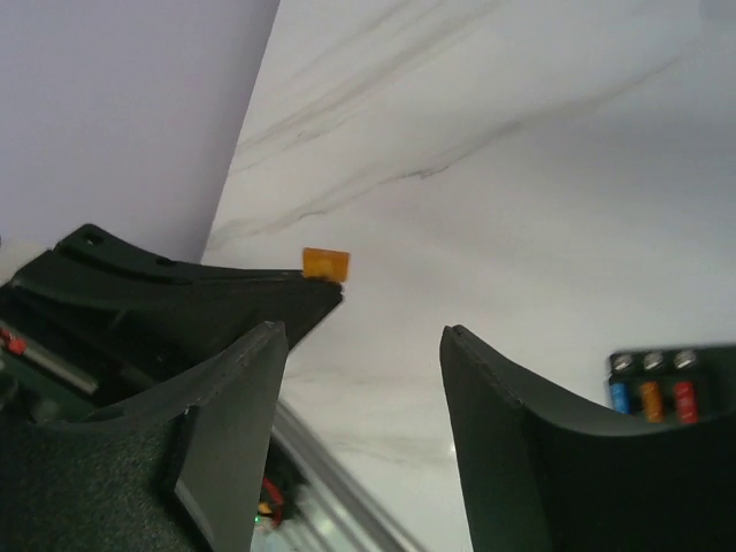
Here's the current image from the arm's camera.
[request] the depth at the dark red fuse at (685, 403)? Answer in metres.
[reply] The camera is 0.217 m from the dark red fuse at (685, 403).
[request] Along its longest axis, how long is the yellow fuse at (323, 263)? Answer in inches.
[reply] 0.7 in, roughly.
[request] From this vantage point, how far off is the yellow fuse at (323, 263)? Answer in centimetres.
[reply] That's 18.2 cm.
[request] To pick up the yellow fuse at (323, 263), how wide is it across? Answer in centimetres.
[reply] About 1.2 cm.
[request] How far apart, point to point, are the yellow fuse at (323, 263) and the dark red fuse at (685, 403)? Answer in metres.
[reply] Somewhere around 0.188 m.
